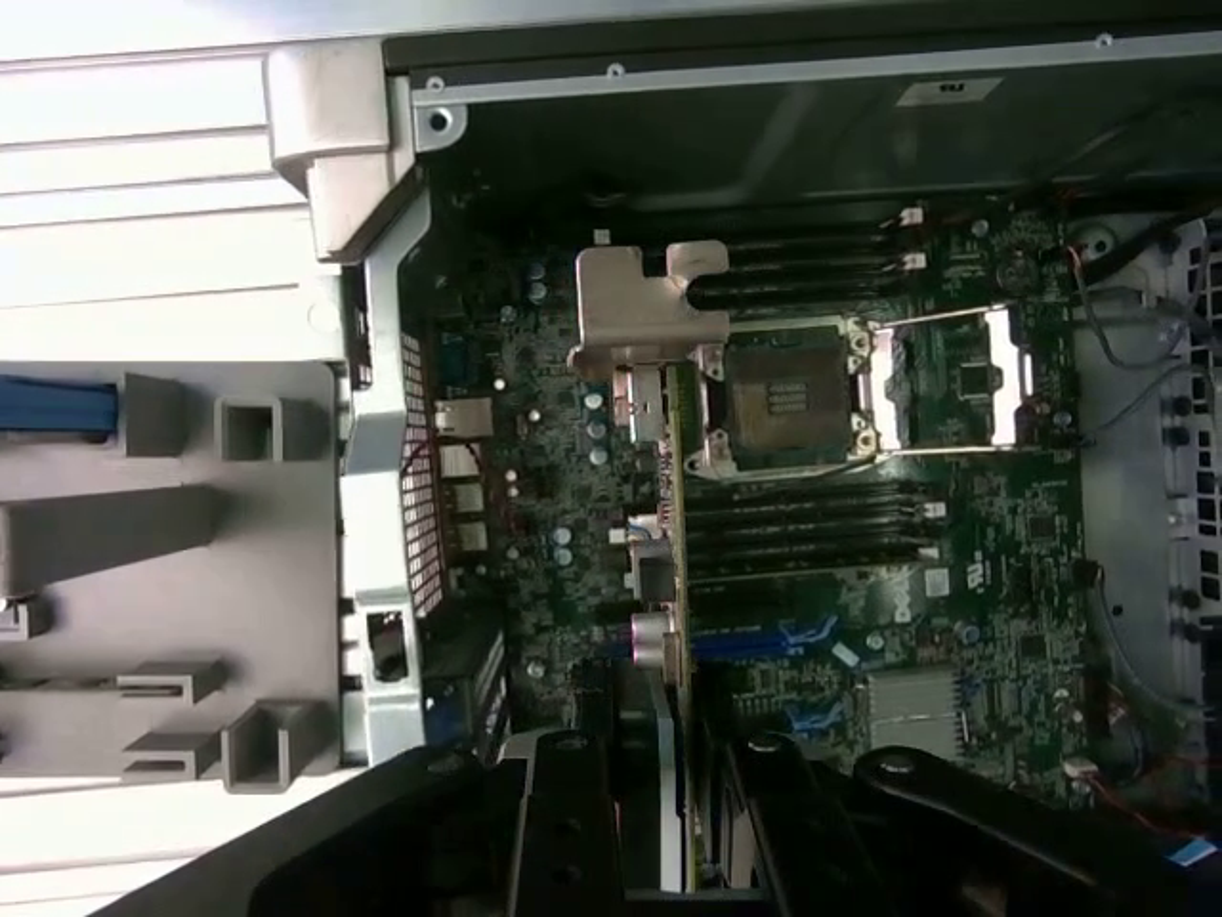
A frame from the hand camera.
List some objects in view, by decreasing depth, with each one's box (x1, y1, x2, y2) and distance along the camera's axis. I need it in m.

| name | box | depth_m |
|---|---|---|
| gray plastic tray | [0, 363, 340, 779] | 0.373 |
| green motherboard | [432, 214, 1090, 804] | 0.365 |
| blue plastic part | [785, 701, 844, 737] | 0.362 |
| blue plastic part | [437, 332, 475, 388] | 0.350 |
| blue plastic part | [0, 376, 118, 436] | 0.283 |
| blue plastic part | [424, 695, 466, 747] | 0.249 |

